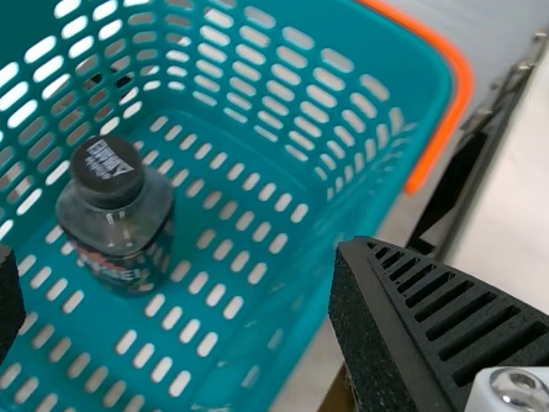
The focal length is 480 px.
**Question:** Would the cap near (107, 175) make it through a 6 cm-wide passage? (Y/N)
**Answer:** Y

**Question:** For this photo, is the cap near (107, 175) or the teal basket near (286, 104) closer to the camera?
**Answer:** cap

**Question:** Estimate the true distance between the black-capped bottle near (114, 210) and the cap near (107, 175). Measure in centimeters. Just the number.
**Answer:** 2.2

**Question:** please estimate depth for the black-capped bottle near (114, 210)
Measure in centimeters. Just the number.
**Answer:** 27.3

